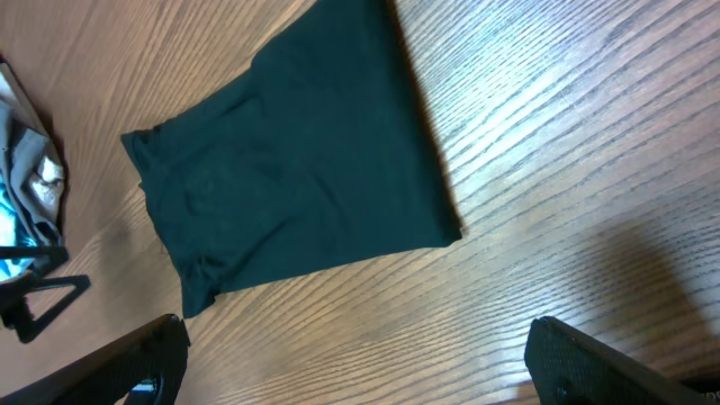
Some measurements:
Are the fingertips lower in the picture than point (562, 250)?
Yes.
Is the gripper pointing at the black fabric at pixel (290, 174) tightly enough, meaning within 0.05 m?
No
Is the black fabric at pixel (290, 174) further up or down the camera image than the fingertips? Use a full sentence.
The black fabric at pixel (290, 174) is further up in the camera image.
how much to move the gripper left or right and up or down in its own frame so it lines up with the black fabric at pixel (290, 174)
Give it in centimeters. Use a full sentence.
The sideways and vertical offset from the gripper's axis to the black fabric at pixel (290, 174) is 5.9 cm to the left and 4.1 cm down.
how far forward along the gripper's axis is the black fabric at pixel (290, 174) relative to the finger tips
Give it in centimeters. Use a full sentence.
Measured along the approach axis, the fingertips are short of the black fabric at pixel (290, 174) by 22.7 cm.
